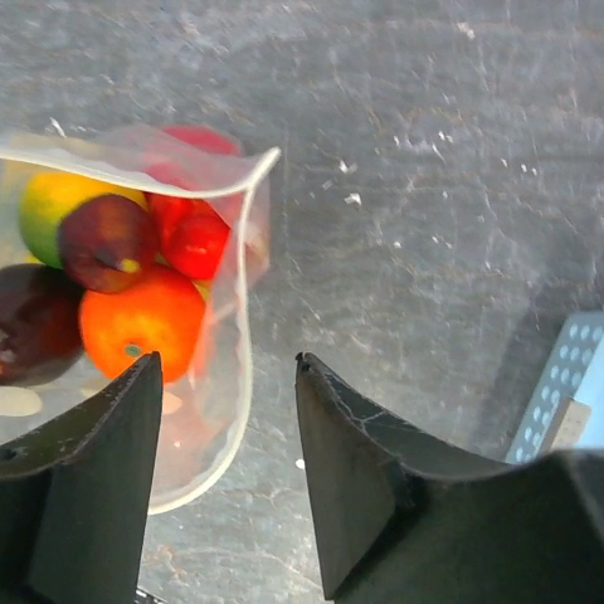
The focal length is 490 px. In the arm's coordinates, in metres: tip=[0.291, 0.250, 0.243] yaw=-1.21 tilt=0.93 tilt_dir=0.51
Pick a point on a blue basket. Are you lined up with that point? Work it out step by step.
Blue basket: pixel (590, 365)
Spot straight below the gripper: (287, 334)
Error right in the picture ≈ 0.169 m
Error up in the picture ≈ -0.012 m
Picture right, in the arm's axes = (cos(yaw), sin(yaw)) = (cos(-1.21), sin(-1.21)) = (0.353, -0.936)
Picture up, in the arm's axes = (-sin(yaw), cos(yaw)) = (0.936, 0.353)
Move = error right * picture right + error up * picture up = 0.169 * (0.353, -0.936) + (-0.012) * (0.936, 0.353) = (0.048, -0.162) m
Target = tip + move = (0.291, 0.250) + (0.048, -0.162) = (0.339, 0.088) m
Length of the move = sqrt(0.048^2 + (-0.162)^2) = 0.169 m
Lined up (within 0.02 m)? 0.169 >= 0.02, so no
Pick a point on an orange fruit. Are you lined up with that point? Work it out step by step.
Orange fruit: pixel (156, 315)
Spot straight below the gripper: (287, 334)
Error right in the picture ≈ -0.061 m
Error up in the picture ≈ 0.013 m
Picture right, in the arm's axes = (cos(yaw), sin(yaw)) = (cos(-1.21), sin(-1.21)) = (0.353, -0.936)
Picture up, in the arm's axes = (-sin(yaw), cos(yaw)) = (0.936, 0.353)
Move = error right * picture right + error up * picture up = -0.061 * (0.353, -0.936) + 0.013 * (0.936, 0.353) = (-0.009, 0.062) m
Target = tip + move = (0.291, 0.250) + (-0.009, 0.062) = (0.282, 0.312) m
Length of the move = sqrt((-0.009)^2 + 0.062^2) = 0.063 m
Lined up (within 0.02 m)? 0.063 >= 0.02, so no
